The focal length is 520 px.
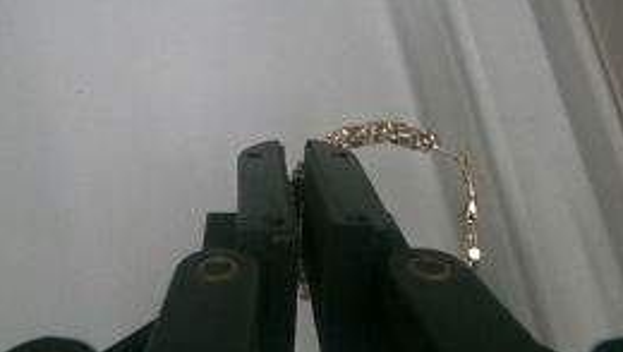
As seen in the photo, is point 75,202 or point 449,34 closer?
point 75,202

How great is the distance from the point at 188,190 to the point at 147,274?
24 millimetres

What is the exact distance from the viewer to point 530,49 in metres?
0.162

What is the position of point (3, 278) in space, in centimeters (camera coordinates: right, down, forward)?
(-8.0, 2.7, 12.7)

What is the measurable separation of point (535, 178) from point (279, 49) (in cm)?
8.1

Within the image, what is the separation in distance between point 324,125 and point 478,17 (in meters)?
0.058

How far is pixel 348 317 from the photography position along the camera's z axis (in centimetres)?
7.5

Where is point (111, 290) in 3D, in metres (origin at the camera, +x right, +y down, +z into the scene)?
(-0.052, 0.030, 0.131)

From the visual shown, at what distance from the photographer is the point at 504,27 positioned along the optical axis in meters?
0.161

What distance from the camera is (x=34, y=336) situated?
4.98 inches

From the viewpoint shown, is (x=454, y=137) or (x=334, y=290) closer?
(x=334, y=290)

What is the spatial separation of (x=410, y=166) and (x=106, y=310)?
0.091m

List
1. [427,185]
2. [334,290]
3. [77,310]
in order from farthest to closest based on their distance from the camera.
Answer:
[427,185]
[77,310]
[334,290]

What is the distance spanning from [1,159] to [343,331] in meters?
0.107

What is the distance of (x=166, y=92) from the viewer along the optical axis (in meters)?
0.141

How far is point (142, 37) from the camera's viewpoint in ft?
0.466

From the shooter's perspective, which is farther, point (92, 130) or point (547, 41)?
point (547, 41)

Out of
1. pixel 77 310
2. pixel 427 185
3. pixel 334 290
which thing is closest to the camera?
pixel 334 290

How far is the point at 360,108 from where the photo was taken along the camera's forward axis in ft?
0.492

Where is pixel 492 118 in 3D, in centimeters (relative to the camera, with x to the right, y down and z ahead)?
(5.1, -1.7, 15.6)

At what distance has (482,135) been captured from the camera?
0.155 metres

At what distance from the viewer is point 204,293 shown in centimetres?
6.2

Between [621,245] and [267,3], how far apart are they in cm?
12.0
